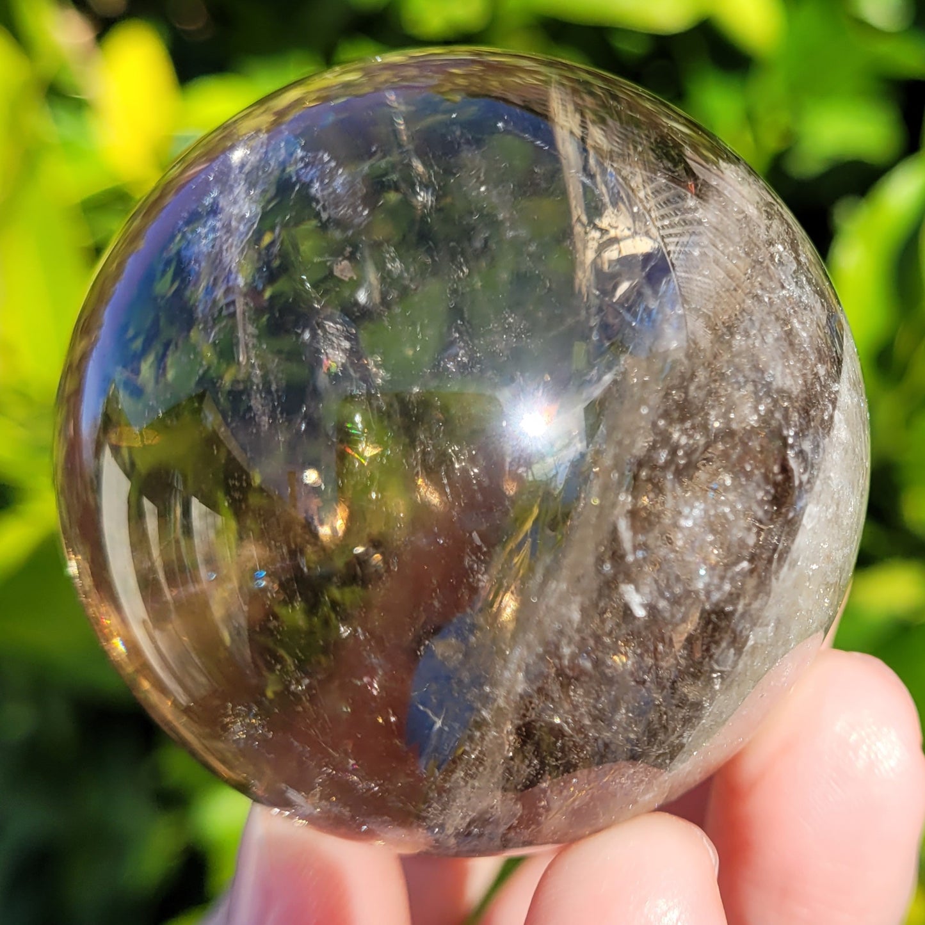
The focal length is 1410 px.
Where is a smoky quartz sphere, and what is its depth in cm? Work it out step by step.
Position in the image: (461, 450)
Edge pixels: (56, 461), (867, 445)
Size in pixels = √((867 − 56)² + (461 − 445)²) = 811 px
True size ≈ 6.2 cm
Depth = focal length × true size / size in pixels = 1410 × 6.2 / 811 = 10.8 cm
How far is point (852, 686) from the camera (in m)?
0.138
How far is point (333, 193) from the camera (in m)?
0.108
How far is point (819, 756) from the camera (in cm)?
13.7
